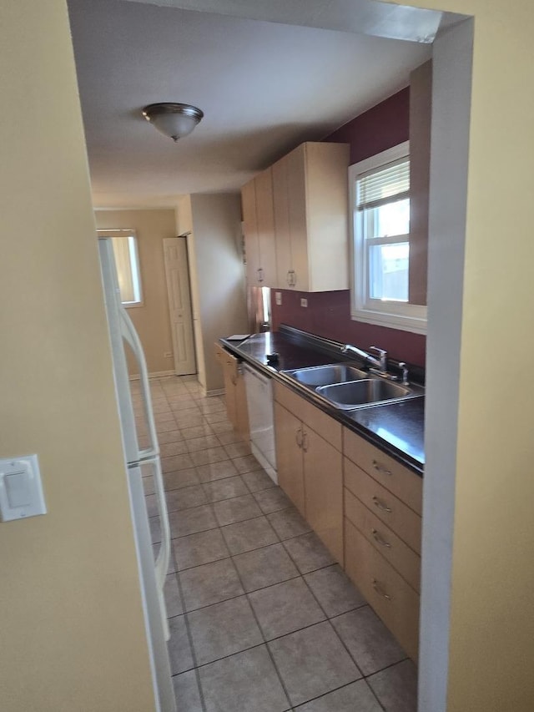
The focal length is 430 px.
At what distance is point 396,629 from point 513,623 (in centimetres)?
57

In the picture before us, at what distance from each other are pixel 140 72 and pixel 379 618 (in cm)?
264

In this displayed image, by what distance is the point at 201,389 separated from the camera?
5629 millimetres

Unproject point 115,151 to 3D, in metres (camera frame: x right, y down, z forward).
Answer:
(-1.06, -1.43, 2.98)

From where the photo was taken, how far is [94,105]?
7.07 ft

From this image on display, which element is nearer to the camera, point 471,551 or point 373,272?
point 471,551

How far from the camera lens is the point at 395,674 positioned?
1.68 metres

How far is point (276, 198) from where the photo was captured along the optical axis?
126 inches

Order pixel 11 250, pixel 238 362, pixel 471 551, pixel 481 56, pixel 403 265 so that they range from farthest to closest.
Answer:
pixel 238 362 → pixel 403 265 → pixel 471 551 → pixel 481 56 → pixel 11 250

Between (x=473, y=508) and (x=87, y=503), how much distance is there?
953mm

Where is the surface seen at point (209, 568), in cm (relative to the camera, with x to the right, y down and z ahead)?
(-31, 115, 231)

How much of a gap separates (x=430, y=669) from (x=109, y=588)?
1026 mm

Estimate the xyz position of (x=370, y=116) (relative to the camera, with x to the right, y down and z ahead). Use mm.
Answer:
(603, -1390, 2469)

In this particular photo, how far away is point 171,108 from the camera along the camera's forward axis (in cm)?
219

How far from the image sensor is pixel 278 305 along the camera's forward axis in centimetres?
439

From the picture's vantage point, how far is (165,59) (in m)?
1.73

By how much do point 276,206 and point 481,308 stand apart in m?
2.47

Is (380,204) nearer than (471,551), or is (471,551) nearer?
(471,551)

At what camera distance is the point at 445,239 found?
3.36 ft

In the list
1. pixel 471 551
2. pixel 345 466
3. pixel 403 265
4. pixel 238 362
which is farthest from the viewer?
pixel 238 362

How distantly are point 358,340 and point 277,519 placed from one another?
1.30 m

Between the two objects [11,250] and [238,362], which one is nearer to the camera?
[11,250]

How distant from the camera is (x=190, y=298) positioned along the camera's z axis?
6188 mm
